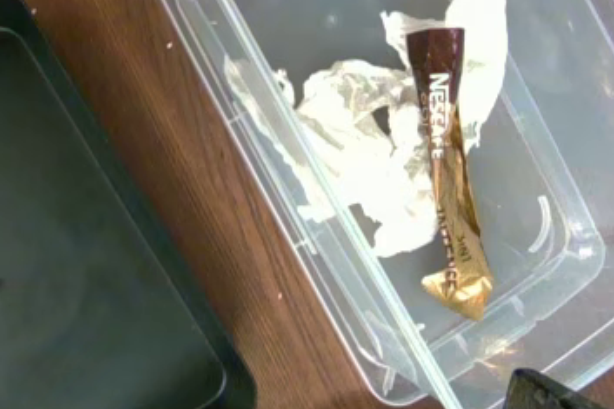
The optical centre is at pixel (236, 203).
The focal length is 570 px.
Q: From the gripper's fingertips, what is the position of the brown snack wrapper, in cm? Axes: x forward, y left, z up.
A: 24.3, -13.6, -1.6
